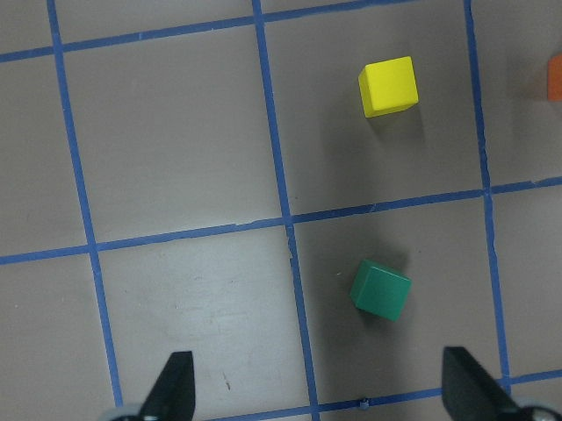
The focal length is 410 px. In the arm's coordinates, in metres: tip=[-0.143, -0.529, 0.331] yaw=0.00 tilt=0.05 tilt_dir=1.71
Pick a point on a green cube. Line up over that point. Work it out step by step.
Green cube: at (379, 291)
Where the gripper would land: (295, 243)
Offset right in the picture ≈ 0.091 m
Offset up in the picture ≈ -0.048 m
Picture right, in the arm's axes = (cos(yaw), sin(yaw)) = (cos(0.00), sin(0.00)) = (1.000, 0.000)
Picture up, in the arm's axes = (-sin(yaw), cos(yaw)) = (0.000, 1.000)
Move = offset right * picture right + offset up * picture up = 0.091 * (1.000, 0.000) + (-0.048) * (0.000, 1.000) = (0.091, -0.048) m
New position = tip + move = (-0.143, -0.529) + (0.091, -0.048) = (-0.052, -0.577) m
Distance to move = sqrt(0.091^2 + (-0.048)^2) = 0.103 m
Lined up to begin with (within 0.02 m)? 0.103 >= 0.02, so no
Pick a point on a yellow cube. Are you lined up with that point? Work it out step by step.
Yellow cube: at (387, 82)
Where the gripper would land: (295, 243)
Offset right in the picture ≈ 0.099 m
Offset up in the picture ≈ 0.178 m
Picture right, in the arm's axes = (cos(yaw), sin(yaw)) = (cos(0.00), sin(0.00)) = (1.000, 0.000)
Picture up, in the arm's axes = (-sin(yaw), cos(yaw)) = (0.000, 1.000)
Move = offset right * picture right + offset up * picture up = 0.099 * (1.000, 0.000) + 0.178 * (0.000, 1.000) = (0.099, 0.178) m
New position = tip + move = (-0.143, -0.529) + (0.099, 0.178) = (-0.044, -0.351) m
Distance to move = sqrt(0.099^2 + 0.178^2) = 0.204 m
Lined up (within 0.02 m)? 0.204 >= 0.02, so no
